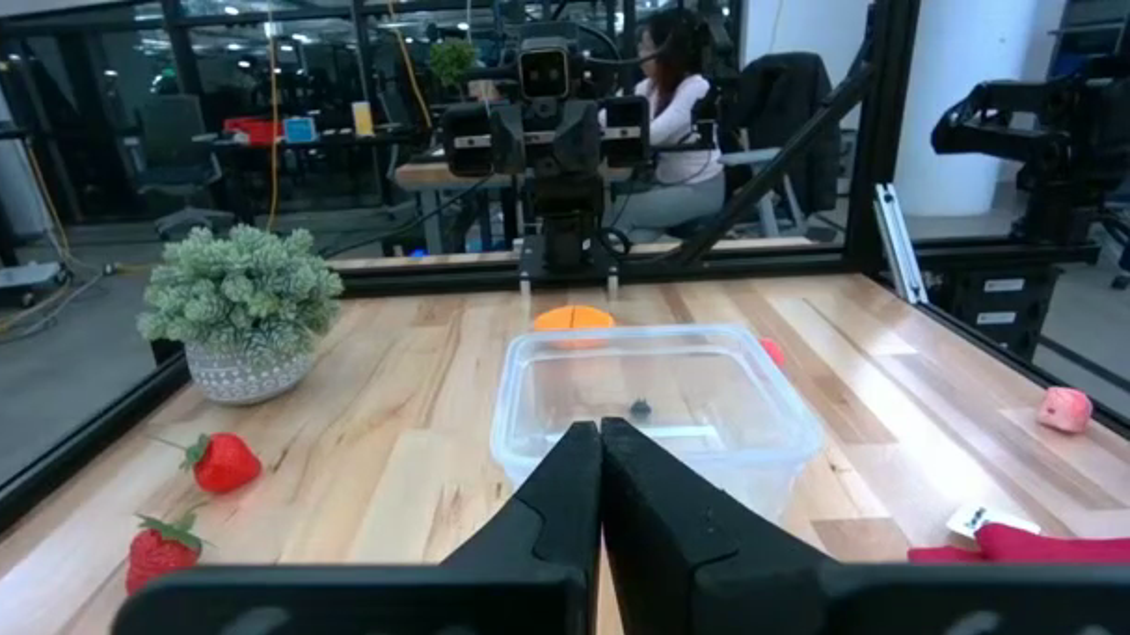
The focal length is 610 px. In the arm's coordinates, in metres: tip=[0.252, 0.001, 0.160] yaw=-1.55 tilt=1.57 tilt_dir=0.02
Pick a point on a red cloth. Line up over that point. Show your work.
Red cloth: at (1011, 546)
Going straight down, the gripper lands: below the picture
Gap right in the picture ≈ 0.204 m
Gap up in the picture ≈ 0.135 m
Picture right, in the arm's axes = (cos(yaw), sin(yaw)) = (cos(-1.55), sin(-1.55)) = (0.021, -1.000)
Picture up, in the arm's axes = (-sin(yaw), cos(yaw)) = (1.000, 0.021)
Move = gap right × picture right + gap up × picture up = 0.204 × (0.021, -1.000) + 0.135 × (1.000, 0.021) = (0.139, -0.201) m
Target = tip + move = (0.252, 0.001) + (0.139, -0.201) = (0.391, -0.200) m
Length of the move = √(0.139² + (-0.201)²) = 0.244 m
Lined up already (within 0.02 m)? 0.244 ≥ 0.02, so no
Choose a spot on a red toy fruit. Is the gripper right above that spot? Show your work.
Red toy fruit: at (164, 548)
Going straight down, the gripper lands: below the picture
Gap right in the picture ≈ -0.215 m
Gap up in the picture ≈ 0.158 m
Picture right, in the arm's axes = (cos(yaw), sin(yaw)) = (cos(-1.55), sin(-1.55)) = (0.021, -1.000)
Picture up, in the arm's axes = (-sin(yaw), cos(yaw)) = (1.000, 0.021)
Move = gap right × picture right + gap up × picture up = -0.215 × (0.021, -1.000) + 0.158 × (1.000, 0.021) = (0.153, 0.218) m
Target = tip + move = (0.252, 0.001) + (0.153, 0.218) = (0.405, 0.219) m
Length of the move = √(0.153² + 0.218²) = 0.266 m
Lined up (within 0.02 m)? 0.266 ≥ 0.02, so no
